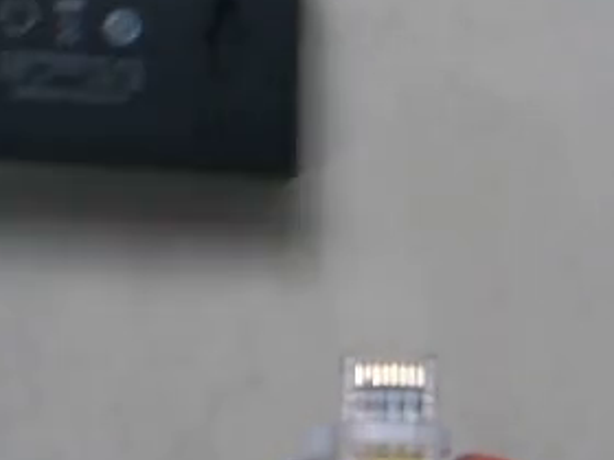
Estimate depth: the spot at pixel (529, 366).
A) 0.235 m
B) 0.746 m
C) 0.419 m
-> A
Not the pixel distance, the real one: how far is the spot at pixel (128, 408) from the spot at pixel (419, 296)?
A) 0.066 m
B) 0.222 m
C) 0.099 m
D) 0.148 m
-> A
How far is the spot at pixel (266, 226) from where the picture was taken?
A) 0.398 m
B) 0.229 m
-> B
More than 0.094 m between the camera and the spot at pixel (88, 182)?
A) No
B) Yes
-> B
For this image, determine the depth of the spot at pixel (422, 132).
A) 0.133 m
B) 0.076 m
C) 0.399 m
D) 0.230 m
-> D
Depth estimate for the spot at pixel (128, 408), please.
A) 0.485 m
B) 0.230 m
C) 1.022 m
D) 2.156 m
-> B
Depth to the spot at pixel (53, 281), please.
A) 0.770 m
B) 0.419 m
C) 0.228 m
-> C
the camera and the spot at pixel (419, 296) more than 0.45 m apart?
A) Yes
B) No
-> B
